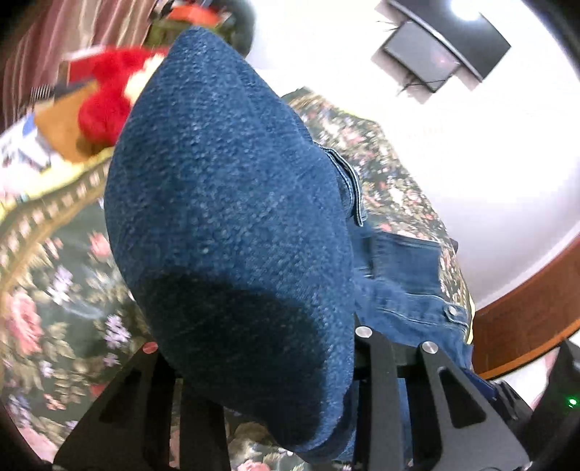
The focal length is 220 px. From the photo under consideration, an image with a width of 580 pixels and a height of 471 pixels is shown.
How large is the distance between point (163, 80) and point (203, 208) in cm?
3.3

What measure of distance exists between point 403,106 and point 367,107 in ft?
0.74

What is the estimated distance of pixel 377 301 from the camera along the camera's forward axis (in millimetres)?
236

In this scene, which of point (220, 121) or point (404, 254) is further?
point (404, 254)

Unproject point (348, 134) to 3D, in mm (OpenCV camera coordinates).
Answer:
(154, -271, 560)

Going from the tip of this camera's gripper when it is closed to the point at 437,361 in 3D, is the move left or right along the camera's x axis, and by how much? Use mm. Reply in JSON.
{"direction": "right", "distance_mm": 53}

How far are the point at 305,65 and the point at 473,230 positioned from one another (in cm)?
167.8

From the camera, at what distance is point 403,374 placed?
0.07 metres

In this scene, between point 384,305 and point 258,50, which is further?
point 258,50

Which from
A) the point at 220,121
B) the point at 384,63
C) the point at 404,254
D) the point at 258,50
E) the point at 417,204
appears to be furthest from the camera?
the point at 258,50

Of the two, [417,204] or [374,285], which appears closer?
[374,285]

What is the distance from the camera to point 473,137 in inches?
37.61

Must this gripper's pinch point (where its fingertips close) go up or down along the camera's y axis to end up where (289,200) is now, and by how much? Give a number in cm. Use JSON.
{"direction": "up", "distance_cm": 4.2}

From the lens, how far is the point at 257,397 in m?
0.05

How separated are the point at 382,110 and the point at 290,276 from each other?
1.44 m

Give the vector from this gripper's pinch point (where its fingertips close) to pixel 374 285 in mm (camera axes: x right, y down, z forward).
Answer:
(98, 28, 117)

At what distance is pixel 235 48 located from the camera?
1100mm

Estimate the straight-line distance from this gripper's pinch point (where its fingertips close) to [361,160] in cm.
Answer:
49.6

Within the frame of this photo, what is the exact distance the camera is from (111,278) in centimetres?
14.1

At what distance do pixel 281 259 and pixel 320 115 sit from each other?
1.956ft

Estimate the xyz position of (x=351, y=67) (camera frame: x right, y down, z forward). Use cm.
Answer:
(35.4, -98.8, 103.5)

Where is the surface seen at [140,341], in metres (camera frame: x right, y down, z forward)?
(-0.125, 0.090, 0.136)

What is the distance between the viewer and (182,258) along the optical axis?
0.134 ft

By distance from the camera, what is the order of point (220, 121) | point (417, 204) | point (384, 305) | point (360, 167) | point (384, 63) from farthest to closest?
point (384, 63) → point (417, 204) → point (360, 167) → point (384, 305) → point (220, 121)

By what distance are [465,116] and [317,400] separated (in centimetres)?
155.2

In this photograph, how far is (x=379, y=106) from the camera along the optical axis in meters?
1.13

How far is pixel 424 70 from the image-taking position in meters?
0.82
